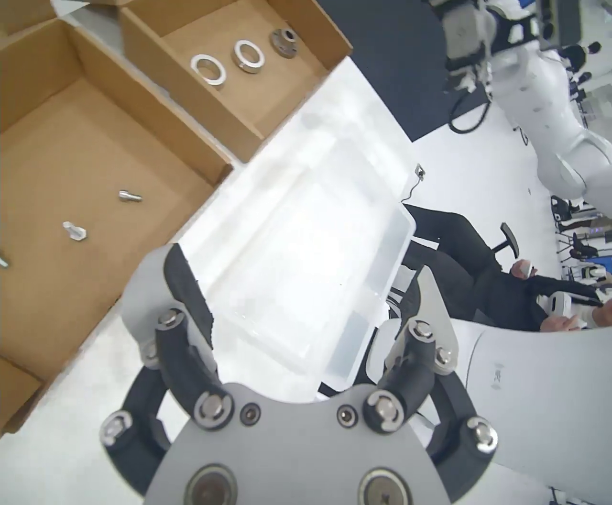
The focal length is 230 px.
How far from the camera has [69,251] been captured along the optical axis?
228mm

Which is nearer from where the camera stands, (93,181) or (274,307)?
(93,181)

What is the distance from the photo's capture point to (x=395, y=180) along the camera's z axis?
54.4 centimetres

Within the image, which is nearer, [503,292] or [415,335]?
[415,335]

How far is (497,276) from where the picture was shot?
1.104 metres

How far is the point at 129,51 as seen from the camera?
26.3 centimetres

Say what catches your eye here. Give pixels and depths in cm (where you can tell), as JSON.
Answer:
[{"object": "clear plastic bin", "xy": [396, 224]}, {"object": "flanged hub", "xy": [284, 37], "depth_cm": 38.7}]

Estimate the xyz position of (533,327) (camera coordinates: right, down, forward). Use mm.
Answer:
(1016, 316, 915)

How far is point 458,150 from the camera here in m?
2.456

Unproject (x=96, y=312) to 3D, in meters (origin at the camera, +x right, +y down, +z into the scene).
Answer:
(-0.215, 0.062, 0.233)

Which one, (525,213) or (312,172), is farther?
(525,213)

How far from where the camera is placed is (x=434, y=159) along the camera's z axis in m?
2.142

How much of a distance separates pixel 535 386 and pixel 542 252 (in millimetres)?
5457

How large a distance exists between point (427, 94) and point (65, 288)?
1.252 meters

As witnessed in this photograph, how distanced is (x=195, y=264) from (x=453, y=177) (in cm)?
279.1

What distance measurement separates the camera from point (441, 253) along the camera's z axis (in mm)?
1078

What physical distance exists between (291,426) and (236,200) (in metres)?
0.315

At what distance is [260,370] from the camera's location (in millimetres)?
319
